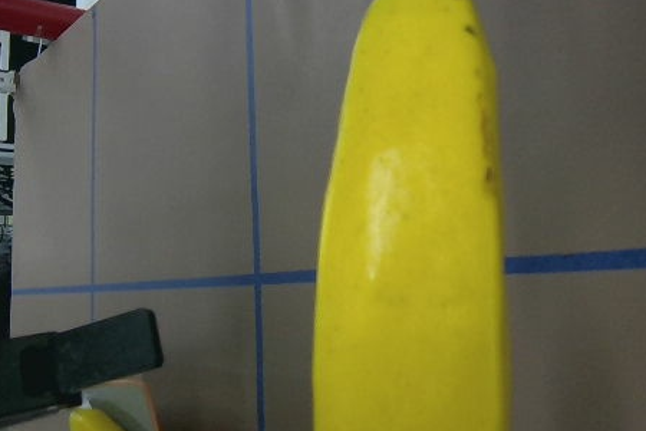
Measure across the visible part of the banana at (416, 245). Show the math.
Physical size ≈ 3.9 cm
Endpoints: (318, 247), (501, 245)
Size in pixels = √((501 - 318)² + (247 - 245)²) = 183 px
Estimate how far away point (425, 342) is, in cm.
12.4
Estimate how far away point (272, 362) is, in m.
0.563
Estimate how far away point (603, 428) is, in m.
0.338
